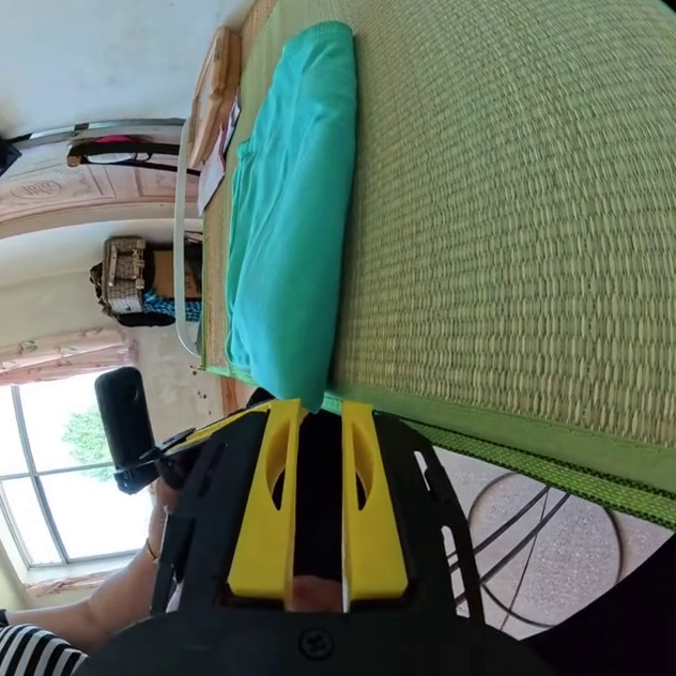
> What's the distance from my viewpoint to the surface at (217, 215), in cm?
83
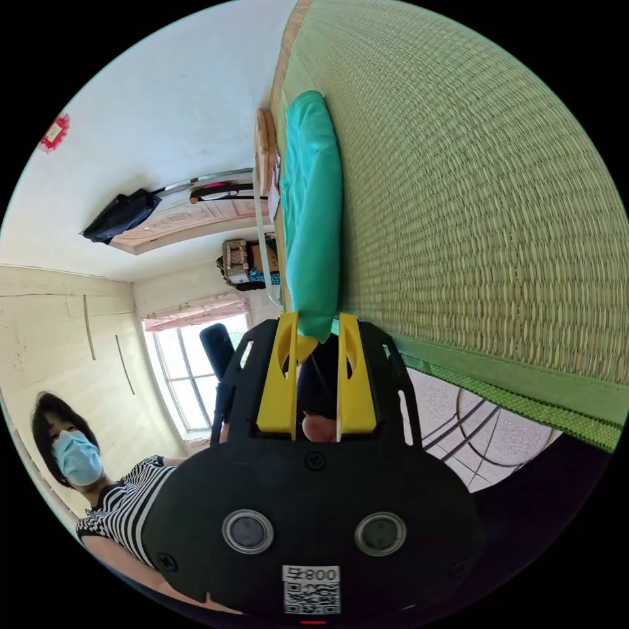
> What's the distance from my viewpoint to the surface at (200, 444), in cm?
337
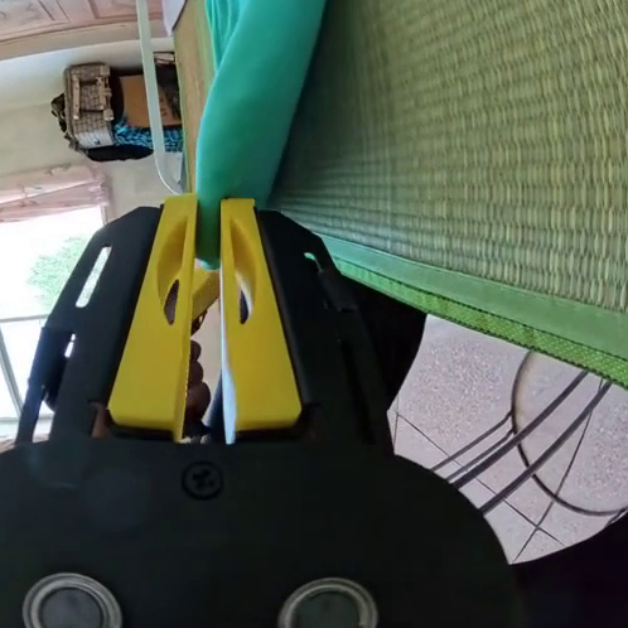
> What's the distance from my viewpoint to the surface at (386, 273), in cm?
27
